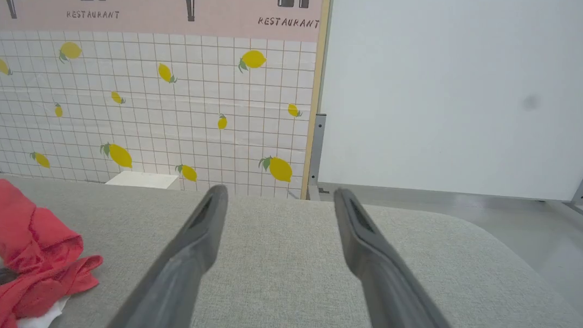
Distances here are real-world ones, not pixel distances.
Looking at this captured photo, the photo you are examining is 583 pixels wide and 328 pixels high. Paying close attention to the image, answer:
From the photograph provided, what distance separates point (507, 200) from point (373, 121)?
2.400 ft

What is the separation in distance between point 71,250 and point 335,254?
0.272 meters

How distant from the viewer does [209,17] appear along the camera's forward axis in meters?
0.763

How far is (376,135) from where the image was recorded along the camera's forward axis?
1088 millimetres

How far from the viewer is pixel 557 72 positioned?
0.991 metres

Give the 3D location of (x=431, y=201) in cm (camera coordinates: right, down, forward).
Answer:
(60.5, 16.2, 119.7)

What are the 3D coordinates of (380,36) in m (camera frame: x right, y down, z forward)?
(0.307, -0.439, 0.952)

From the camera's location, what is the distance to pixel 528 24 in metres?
0.932

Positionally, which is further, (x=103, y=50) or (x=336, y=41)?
(x=336, y=41)

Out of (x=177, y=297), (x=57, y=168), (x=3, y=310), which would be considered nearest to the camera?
(x=177, y=297)

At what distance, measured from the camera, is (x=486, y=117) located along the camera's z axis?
105.5 centimetres

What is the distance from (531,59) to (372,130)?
0.587 meters

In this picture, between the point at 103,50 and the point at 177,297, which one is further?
the point at 103,50

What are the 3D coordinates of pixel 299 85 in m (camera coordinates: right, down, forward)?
(0.025, -0.242, 0.834)

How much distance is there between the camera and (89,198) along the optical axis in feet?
1.256

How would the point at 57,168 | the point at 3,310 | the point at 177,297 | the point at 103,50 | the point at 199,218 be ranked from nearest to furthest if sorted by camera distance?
1. the point at 177,297
2. the point at 199,218
3. the point at 3,310
4. the point at 103,50
5. the point at 57,168

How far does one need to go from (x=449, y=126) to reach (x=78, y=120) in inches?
53.85

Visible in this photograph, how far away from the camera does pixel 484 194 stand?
46.65 inches

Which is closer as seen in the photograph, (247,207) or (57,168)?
(247,207)

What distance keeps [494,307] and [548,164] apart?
1.183 meters

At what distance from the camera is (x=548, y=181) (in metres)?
1.156

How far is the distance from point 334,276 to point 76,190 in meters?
0.423

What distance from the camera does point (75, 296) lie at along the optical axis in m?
0.225
